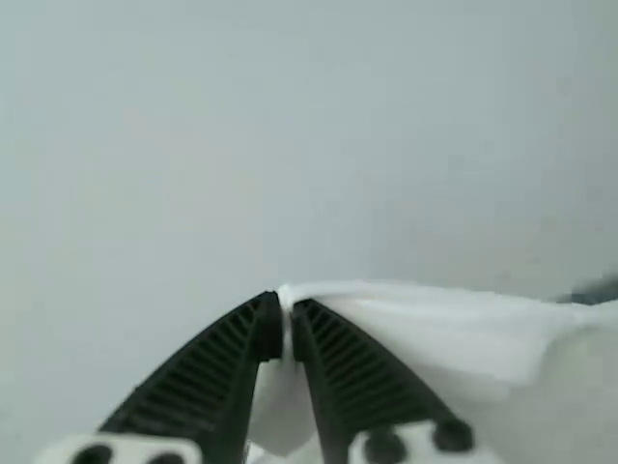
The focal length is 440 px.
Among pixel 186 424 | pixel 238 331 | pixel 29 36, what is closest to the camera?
pixel 186 424

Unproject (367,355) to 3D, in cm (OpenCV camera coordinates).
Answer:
(1.6, 2.9, 10.2)

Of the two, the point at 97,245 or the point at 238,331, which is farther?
the point at 97,245

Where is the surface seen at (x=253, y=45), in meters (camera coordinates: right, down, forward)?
(-0.037, -0.145, 0.350)

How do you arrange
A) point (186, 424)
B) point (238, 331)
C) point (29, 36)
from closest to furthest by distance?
1. point (186, 424)
2. point (238, 331)
3. point (29, 36)

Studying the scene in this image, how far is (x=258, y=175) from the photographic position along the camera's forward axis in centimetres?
35.0

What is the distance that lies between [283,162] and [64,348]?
0.227 metres

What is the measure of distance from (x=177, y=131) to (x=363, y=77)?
155 mm

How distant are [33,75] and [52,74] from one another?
1.5 cm

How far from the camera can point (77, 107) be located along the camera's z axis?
1.135 feet

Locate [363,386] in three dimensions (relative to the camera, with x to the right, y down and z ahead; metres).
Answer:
(0.013, 0.033, 0.093)

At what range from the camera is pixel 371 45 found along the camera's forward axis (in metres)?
0.355

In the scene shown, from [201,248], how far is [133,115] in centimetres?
11.7

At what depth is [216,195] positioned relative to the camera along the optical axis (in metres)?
0.349

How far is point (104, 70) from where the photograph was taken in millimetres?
346

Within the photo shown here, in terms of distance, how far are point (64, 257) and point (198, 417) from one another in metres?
0.312

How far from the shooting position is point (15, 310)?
1.147ft

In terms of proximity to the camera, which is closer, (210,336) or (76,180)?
(210,336)

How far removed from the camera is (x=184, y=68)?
348mm

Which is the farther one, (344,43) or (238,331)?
(344,43)

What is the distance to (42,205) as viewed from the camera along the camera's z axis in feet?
1.139

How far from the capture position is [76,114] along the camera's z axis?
1.136 ft

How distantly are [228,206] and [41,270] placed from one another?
0.156 m
